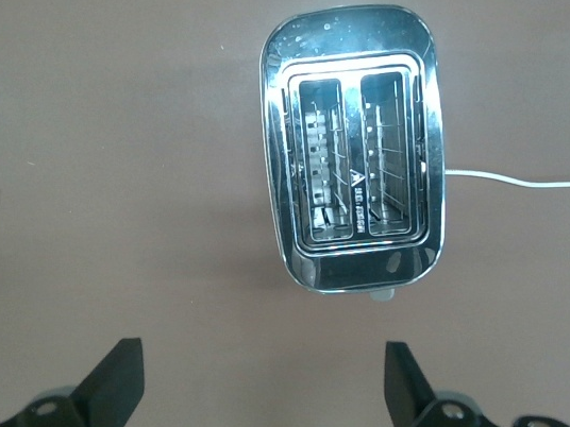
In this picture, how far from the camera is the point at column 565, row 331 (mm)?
around 578mm
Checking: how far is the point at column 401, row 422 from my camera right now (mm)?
around 129mm
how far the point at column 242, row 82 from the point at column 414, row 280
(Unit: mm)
around 319mm
